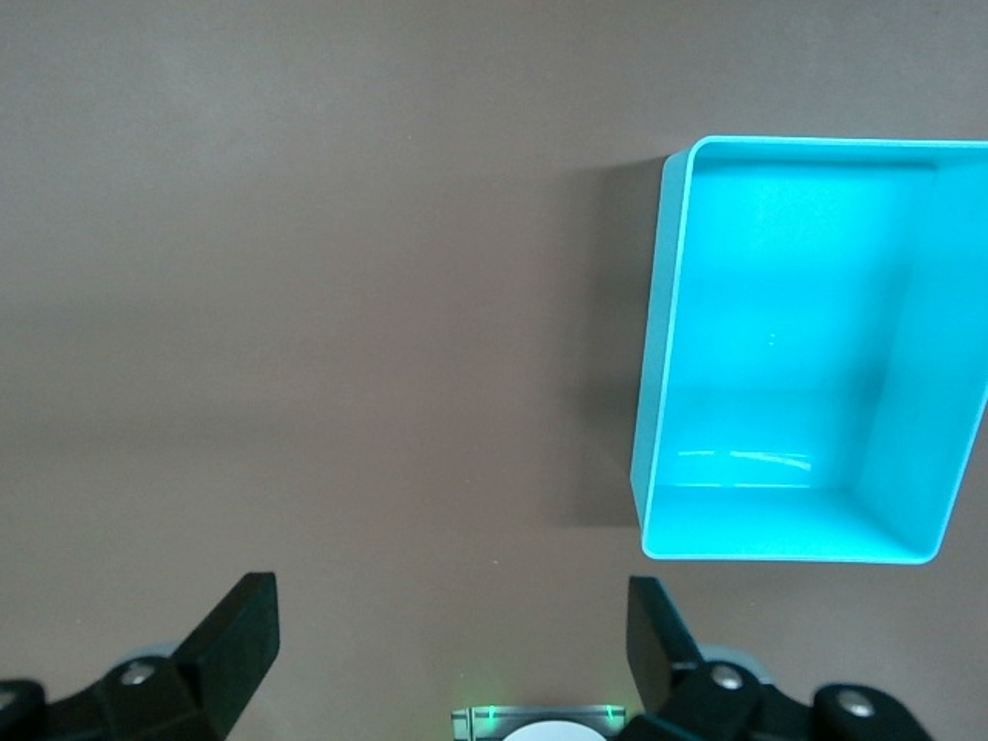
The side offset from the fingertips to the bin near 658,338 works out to 13.9 centimetres to the right.
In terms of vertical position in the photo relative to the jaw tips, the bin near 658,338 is further up.
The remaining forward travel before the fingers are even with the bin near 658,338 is 30.9 centimetres.
